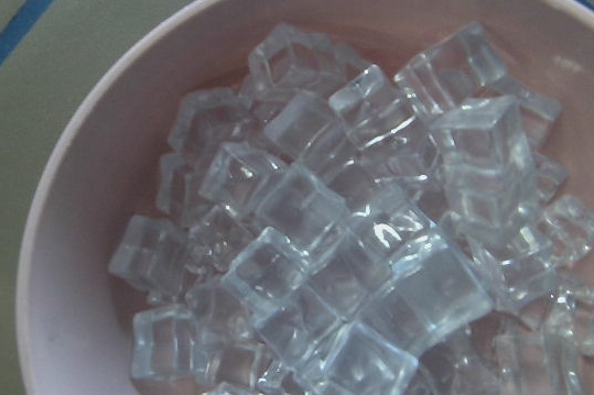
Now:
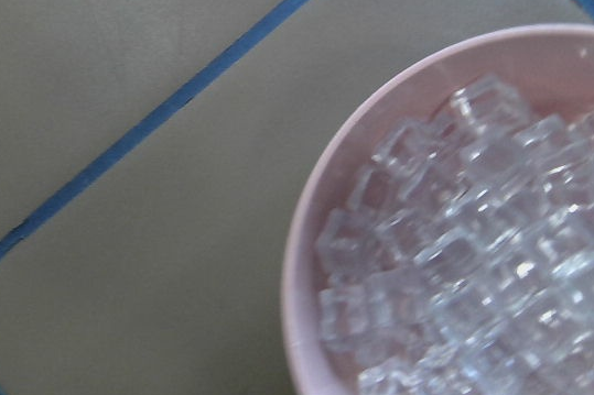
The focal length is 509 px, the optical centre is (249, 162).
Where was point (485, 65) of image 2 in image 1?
[260, 16]
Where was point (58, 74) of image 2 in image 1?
out of view
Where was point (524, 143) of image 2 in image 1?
[340, 107]
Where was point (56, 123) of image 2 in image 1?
out of view
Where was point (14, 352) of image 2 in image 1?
out of view
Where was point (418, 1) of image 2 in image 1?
out of view
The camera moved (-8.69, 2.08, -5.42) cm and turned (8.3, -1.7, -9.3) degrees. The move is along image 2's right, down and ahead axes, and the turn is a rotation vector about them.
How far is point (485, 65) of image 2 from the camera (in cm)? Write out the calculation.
Same point in image 1: (260, 16)
Lens distortion: small
Without the rotation = (260, 16) rotated by (-8.3, 1.7, 9.3) degrees = (291, 97)
Disparity in x = 291 - 485 = -194 px
Pixels from centre = 291 - 249 = 42 px
Depth = (focal length * move right - pixels from centre * move ahead) / disparity = (509 * (-8.69) - 42 * (-5.42)) / (-194) = (-4423.21 - (-227.64)) / (-194) = -4195.57 / (-194) = 21.6 cm
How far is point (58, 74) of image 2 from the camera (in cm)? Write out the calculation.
Same point in image 1: out of view, so can't triangulate
Depth by eye ~ 31.9 cm
